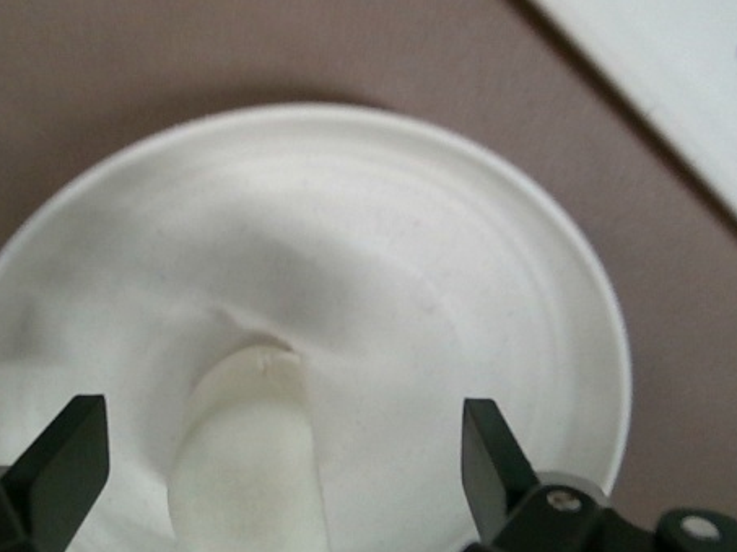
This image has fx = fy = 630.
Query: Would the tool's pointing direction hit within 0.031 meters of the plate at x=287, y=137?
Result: No
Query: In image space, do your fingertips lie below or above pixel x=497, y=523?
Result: Above
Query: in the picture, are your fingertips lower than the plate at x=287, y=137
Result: Yes
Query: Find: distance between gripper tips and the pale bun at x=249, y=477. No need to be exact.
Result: Around 2 centimeters
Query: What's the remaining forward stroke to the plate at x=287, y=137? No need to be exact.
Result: Around 1 centimeter
